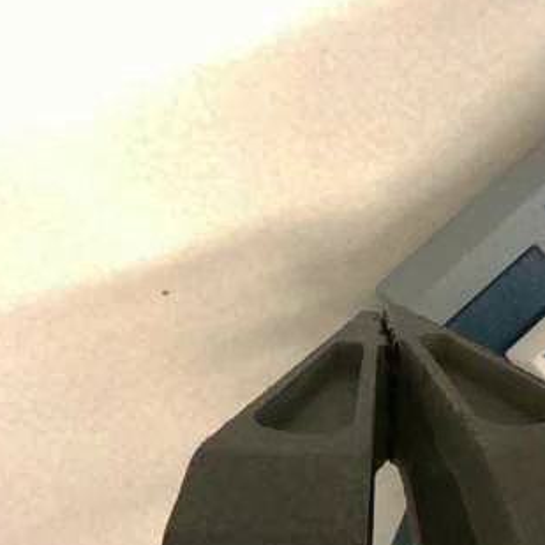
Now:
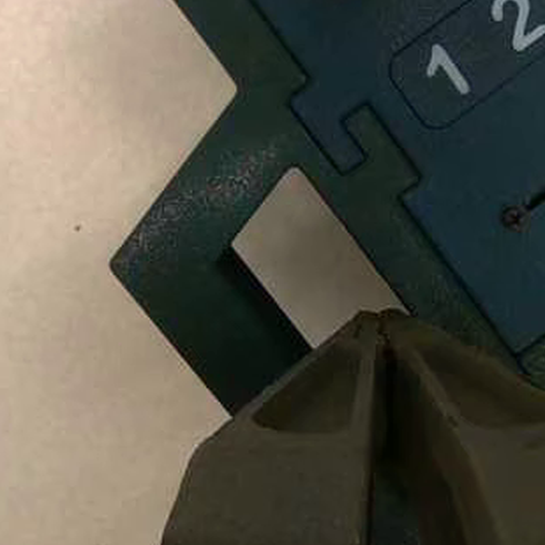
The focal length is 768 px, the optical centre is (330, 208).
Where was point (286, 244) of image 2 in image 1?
out of view
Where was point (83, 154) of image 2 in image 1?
out of view
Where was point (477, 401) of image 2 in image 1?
on the gripper
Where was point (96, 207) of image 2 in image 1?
out of view
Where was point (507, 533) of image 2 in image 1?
on the gripper
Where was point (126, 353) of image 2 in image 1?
out of view
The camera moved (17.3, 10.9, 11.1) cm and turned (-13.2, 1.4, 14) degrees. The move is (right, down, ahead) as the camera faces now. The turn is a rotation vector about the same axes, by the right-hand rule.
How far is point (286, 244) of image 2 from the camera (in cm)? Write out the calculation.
In image 1: out of view, so can't triangulate
Estimated depth ≈ 20.7 cm
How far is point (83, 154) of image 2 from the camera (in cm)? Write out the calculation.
In image 1: out of view, so can't triangulate
Estimated depth ≈ 20.5 cm
